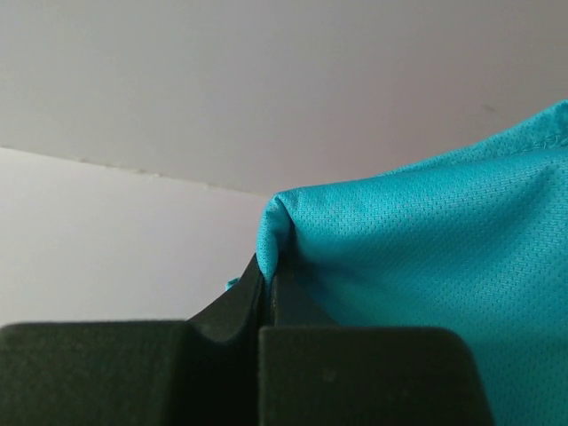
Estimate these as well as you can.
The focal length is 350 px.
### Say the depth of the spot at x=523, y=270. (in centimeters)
It's about 12.9 centimeters away.

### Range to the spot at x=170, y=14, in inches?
7.2 inches or so.

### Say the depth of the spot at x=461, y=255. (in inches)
Estimated at 5.1 inches.

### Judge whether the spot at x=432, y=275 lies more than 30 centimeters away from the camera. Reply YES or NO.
NO

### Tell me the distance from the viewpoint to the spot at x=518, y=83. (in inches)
8.1 inches.

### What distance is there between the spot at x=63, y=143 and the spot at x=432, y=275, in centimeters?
~32.7 centimeters

